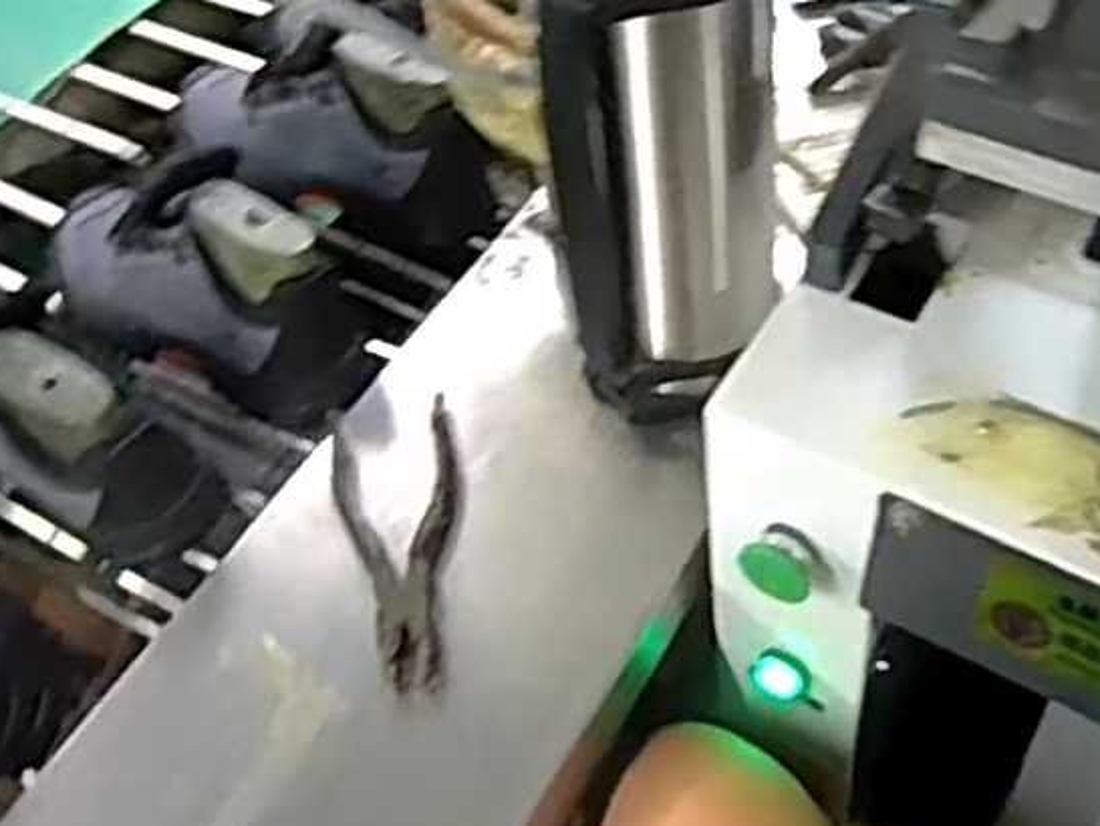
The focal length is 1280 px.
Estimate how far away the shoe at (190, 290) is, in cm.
86.3
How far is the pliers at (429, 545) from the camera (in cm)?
73.0
